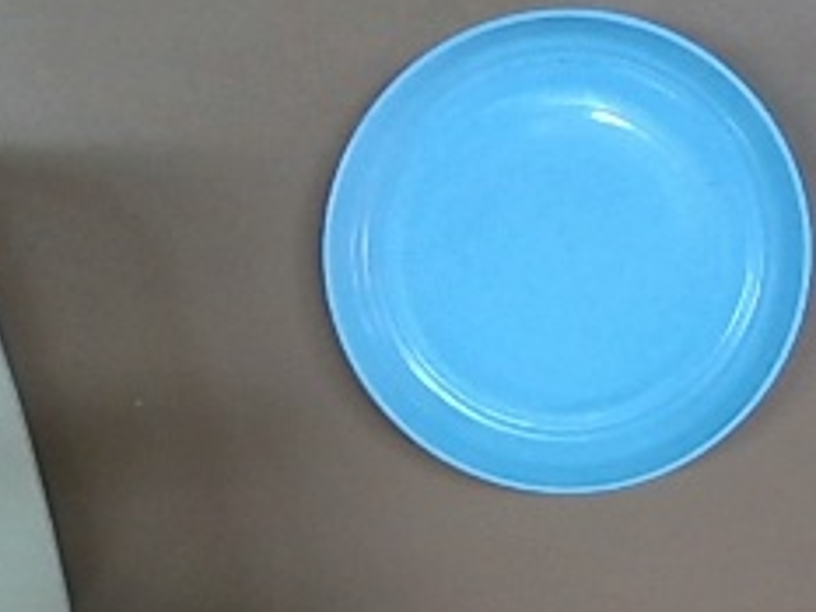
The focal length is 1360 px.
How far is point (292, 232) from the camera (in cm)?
57.2
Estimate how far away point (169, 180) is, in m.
0.566
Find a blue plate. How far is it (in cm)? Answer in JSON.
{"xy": [572, 243], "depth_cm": 56.9}
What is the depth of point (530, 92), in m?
0.553
